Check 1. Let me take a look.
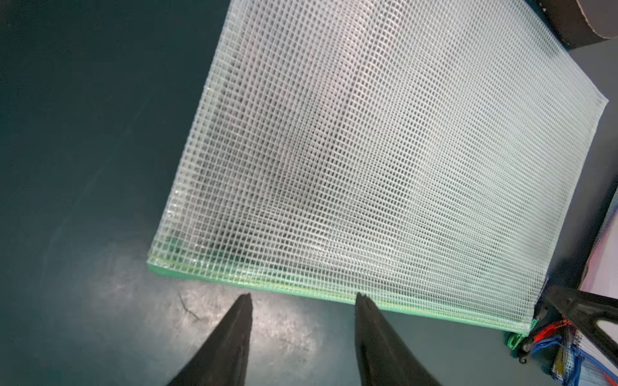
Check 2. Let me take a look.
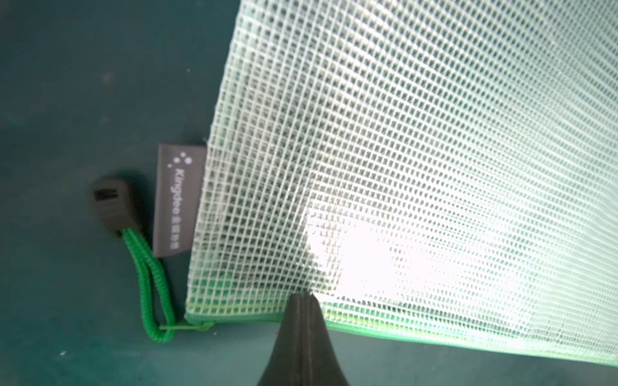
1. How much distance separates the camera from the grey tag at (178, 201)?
74mm
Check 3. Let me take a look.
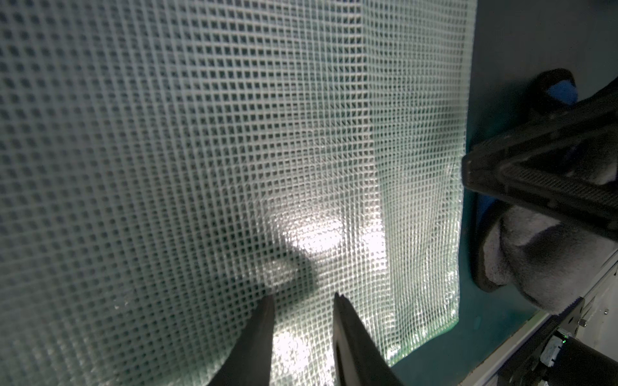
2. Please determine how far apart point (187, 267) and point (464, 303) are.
199mm
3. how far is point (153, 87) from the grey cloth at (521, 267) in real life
232mm
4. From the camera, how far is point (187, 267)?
78mm
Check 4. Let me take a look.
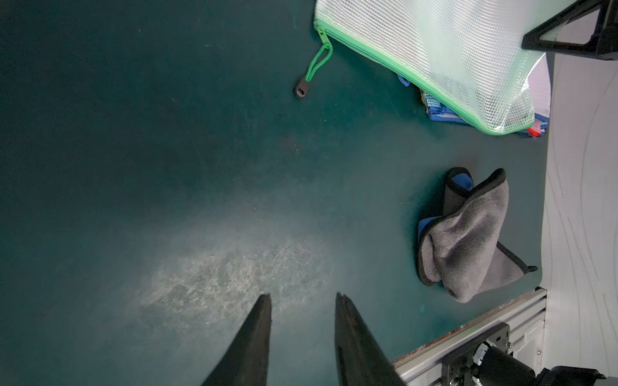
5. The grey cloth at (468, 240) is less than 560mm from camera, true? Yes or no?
yes
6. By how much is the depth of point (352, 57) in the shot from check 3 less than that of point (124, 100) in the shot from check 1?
50mm
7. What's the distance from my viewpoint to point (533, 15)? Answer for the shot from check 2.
84mm
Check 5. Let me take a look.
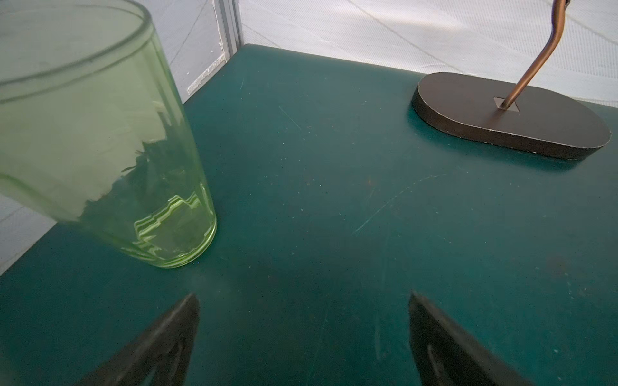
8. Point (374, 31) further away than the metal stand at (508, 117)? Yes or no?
yes
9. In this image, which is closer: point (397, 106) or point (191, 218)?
point (191, 218)
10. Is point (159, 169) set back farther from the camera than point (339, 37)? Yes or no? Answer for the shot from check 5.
no
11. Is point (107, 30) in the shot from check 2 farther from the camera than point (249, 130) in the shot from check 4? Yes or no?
no
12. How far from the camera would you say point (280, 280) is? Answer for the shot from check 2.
92mm
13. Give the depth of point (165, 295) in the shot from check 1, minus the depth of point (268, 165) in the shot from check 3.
73mm
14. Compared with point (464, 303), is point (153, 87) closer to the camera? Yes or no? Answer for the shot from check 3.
yes
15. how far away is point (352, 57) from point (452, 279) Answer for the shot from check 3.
153mm
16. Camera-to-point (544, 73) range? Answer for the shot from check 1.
204mm
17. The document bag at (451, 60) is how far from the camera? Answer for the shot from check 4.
263mm
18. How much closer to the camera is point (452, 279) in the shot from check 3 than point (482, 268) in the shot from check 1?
62mm
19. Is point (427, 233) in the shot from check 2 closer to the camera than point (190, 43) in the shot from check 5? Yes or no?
yes
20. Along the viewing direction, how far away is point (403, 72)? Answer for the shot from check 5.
362mm
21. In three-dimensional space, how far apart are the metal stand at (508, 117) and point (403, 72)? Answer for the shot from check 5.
164mm
